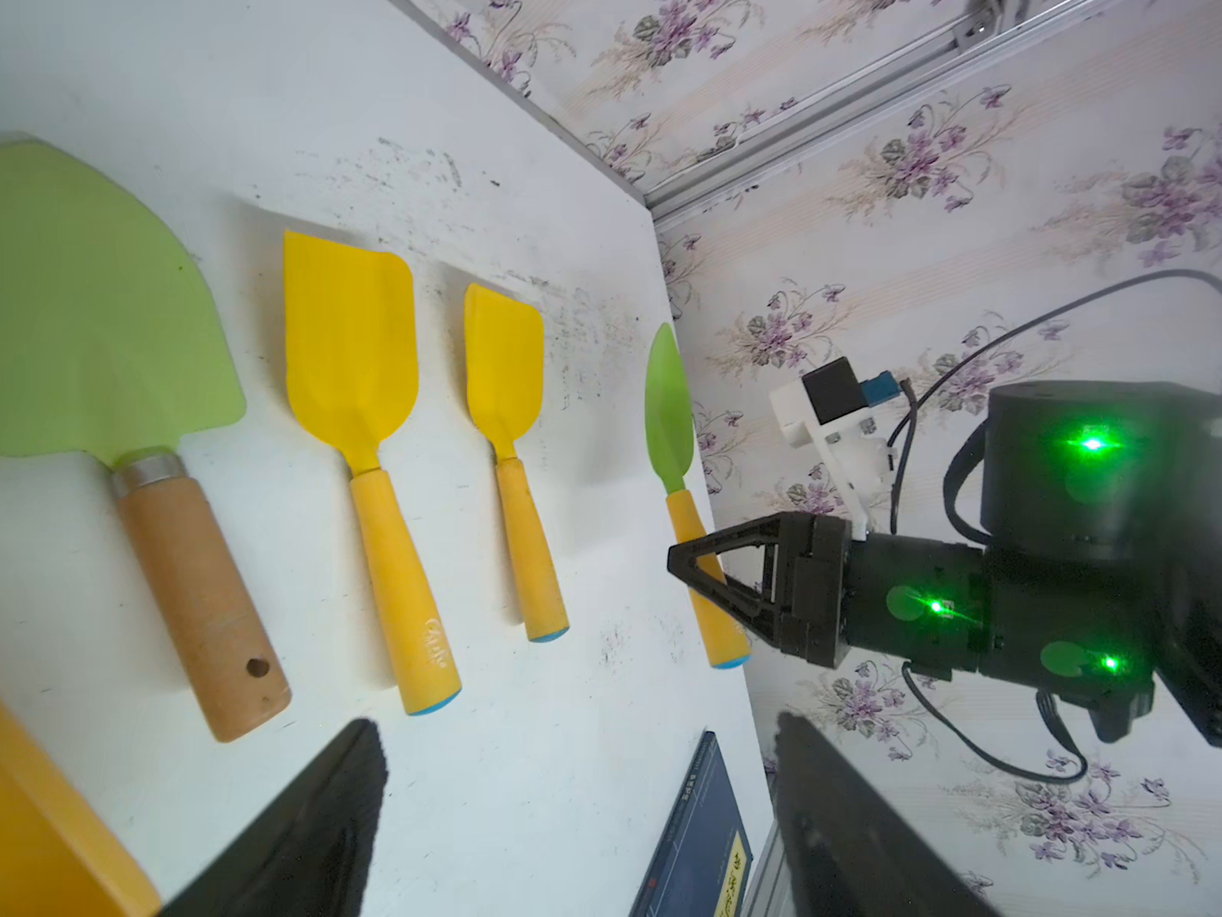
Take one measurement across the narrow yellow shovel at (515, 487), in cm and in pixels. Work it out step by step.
True size ≈ 19.9 cm
Edges: (499, 293), (529, 639)
Size in pixels = sqrt((529 - 499)^2 + (639 - 293)^2) = 347 px
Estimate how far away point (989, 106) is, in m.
0.546
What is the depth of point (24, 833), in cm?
10.8
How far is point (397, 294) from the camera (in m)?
0.257
